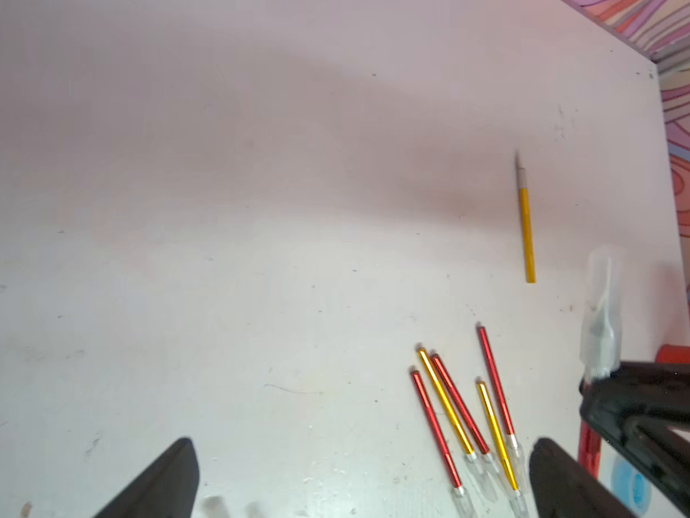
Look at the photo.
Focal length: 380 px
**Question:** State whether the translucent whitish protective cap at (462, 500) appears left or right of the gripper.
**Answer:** Right

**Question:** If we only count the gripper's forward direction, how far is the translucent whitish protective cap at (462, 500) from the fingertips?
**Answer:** 123 millimeters

